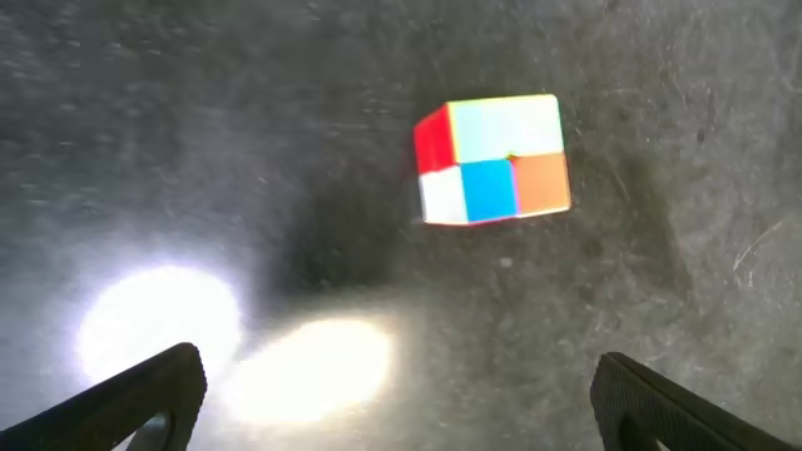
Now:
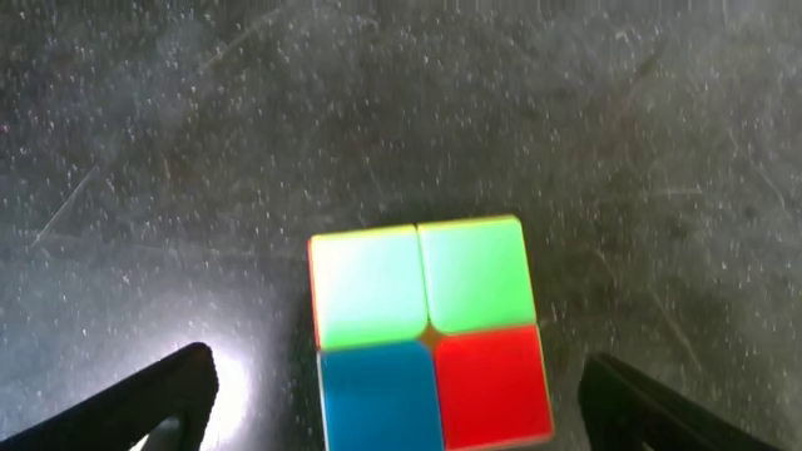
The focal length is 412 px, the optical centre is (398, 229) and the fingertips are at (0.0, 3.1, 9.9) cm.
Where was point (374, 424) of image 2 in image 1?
[486, 200]
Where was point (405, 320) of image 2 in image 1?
[499, 148]
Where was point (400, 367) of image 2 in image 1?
[497, 172]
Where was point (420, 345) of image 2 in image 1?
[506, 161]
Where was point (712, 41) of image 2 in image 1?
out of view
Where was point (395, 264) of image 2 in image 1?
[495, 118]
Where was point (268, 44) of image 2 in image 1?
out of view
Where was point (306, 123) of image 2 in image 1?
[394, 36]
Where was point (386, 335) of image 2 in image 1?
[490, 156]
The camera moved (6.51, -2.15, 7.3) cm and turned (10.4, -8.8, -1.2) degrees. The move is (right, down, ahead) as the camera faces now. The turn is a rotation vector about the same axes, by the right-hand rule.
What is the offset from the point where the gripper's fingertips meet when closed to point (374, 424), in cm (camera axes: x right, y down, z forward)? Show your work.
Match in image 1: (486, 200)
Lens distortion: small
Corrected for the turn = (486, 200) rotated by (-10.4, 8.8, 1.2) degrees = (555, 278)
Disparity in x = 555 - 374 = 181 px
Pixels from centre = 555 - 398 = 157 px
Depth = (focal length * move right - pixels from centre * move ahead) / disparity = (412 * 6.51 - 157 * 7.3) / 181 = (2682.12 - 1146.1) / 181 = 1536.02 / 181 = 8.5 cm
Right of the camera = (x - centre x) * depth / focal length = (374 - 398) * 8.5 / 412 = -0.5 cm
Down from the camera = (y - centre y) * depth / focal length = (424 - 229) * 8.5 / 412 = 4.0 cm
From the fingertips = (right, down, depth) - fingertips = (-0.5, 4.0, 8.5) - (0.0, 3.1, 9.9) = (-0.5, 0.9, -1.4) cm
Between the fingers? yes
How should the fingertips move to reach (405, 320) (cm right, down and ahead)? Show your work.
Match in image 1: (499, 148)
Lens distortion: small
Corrected for the turn = (499, 148) rotated by (-10.4, 8.8, 1.2) degrees = (568, 225)
Disparity in x = 568 - 405 = 163 px
Pixels from centre = 568 - 398 = 170 px
Depth = (focal length * move right - pixels from centre * move ahead) / disparity = (412 * 6.51 - 170 * 7.3) / 163 = (2682.12 - 1241) / 163 = 1441.12 / 163 = 8.8 cm
Right of the camera = (x - centre x) * depth / focal length = (405 - 398) * 8.8 / 412 = 0.1 cm
Down from the camera = (y - centre y) * depth / focal length = (320 - 229) * 8.8 / 412 = 1.9 cm
From the fingertips = (right, down, depth) - fingertips = (0.1, 1.9, 8.8) - (0.0, 3.1, 9.9) = (0.1, -1.2, -1.1) cm
Between the fingers? maybe
